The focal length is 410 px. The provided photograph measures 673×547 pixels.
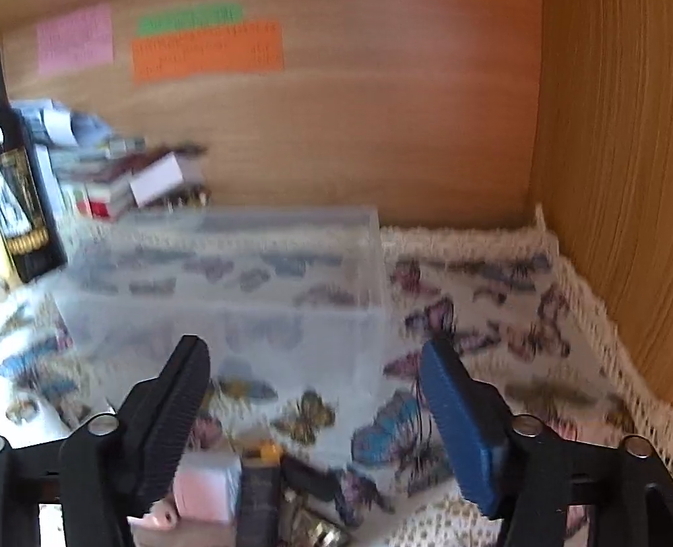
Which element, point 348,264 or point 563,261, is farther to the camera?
point 348,264

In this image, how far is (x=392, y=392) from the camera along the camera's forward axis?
0.28m

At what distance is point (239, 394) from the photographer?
0.28 m

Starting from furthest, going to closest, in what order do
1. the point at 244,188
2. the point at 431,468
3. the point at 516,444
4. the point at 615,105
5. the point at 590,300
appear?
the point at 244,188, the point at 590,300, the point at 615,105, the point at 431,468, the point at 516,444

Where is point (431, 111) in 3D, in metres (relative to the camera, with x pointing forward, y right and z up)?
(0.449, 0.115, 0.191)

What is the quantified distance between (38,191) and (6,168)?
0.05 metres

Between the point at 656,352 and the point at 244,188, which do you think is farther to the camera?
the point at 244,188

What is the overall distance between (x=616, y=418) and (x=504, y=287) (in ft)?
0.62

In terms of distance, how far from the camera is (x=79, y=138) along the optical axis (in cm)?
42.1

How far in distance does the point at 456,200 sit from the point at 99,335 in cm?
43.0

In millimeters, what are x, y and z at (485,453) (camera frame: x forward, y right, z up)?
(69, 29, -35)

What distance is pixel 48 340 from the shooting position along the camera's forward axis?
1.002 feet

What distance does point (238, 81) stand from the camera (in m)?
0.45

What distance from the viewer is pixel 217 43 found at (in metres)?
0.42

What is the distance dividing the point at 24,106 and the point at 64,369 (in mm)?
313

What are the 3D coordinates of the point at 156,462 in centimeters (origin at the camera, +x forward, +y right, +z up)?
(6.8, -3.4, -3.8)

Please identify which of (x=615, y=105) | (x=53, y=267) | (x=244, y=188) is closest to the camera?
(x=615, y=105)

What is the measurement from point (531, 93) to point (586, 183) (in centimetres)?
16.4

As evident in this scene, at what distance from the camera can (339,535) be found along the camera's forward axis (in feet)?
0.61

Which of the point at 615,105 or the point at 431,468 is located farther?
the point at 615,105

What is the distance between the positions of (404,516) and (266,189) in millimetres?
428

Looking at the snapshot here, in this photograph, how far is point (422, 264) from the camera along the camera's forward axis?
43.0 centimetres

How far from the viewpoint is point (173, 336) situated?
267mm
